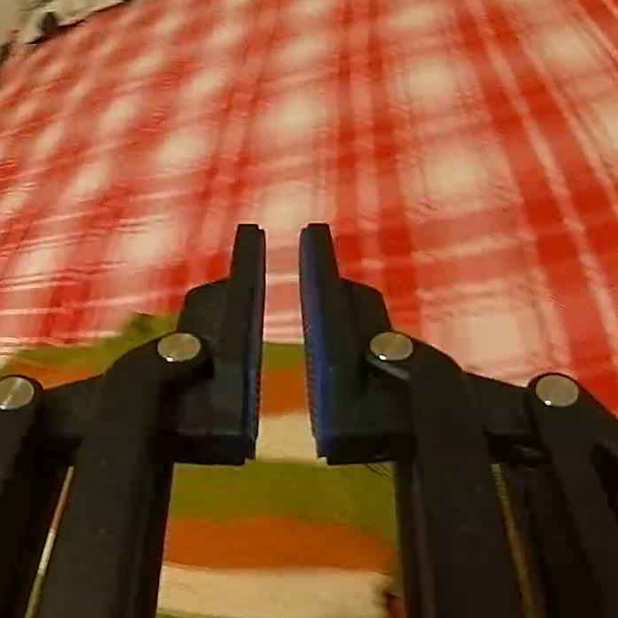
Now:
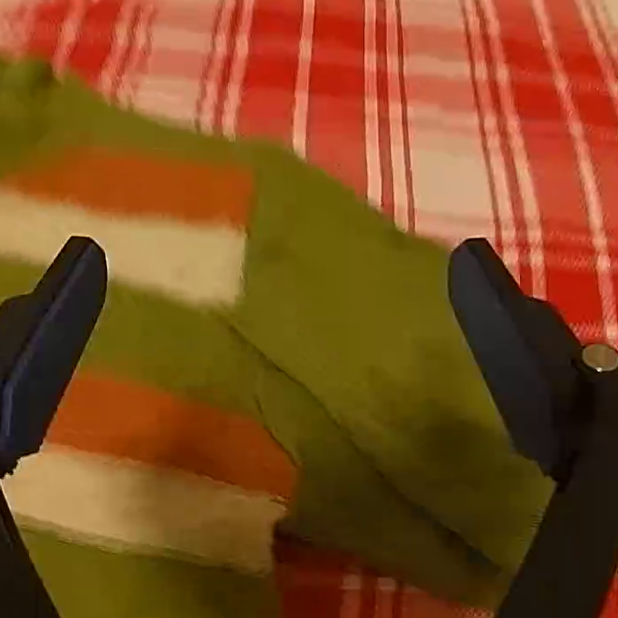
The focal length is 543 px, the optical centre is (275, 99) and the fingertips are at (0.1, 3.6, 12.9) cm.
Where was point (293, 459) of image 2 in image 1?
[394, 545]
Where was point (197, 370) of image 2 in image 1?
[322, 505]
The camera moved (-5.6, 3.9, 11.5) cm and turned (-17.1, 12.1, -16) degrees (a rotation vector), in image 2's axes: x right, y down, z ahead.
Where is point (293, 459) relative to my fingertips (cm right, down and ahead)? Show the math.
In image 1: (394, 545)
Lens distortion: too large to triangulate
Depth by eye ~ 18.4 cm
Right of the camera ~ 0.7 cm
Down from the camera ~ 14.5 cm
From the fingertips = (right, down, depth) - fingertips = (0.7, 14.5, 18.4) - (0.1, 3.6, 12.9) = (0.6, 10.9, 5.5) cm
Would the fingertips close on that exact spot? no
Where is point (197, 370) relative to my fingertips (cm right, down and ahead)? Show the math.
In image 1: (322, 505)
Lens distortion: too large to triangulate
Depth by eye ~ 21.2 cm
Right of the camera ~ -3.4 cm
Down from the camera ~ 11.7 cm
From the fingertips = (right, down, depth) - fingertips = (-3.4, 11.7, 21.2) - (0.1, 3.6, 12.9) = (-3.5, 8.1, 8.3) cm
Would the fingertips close on that exact spot? no
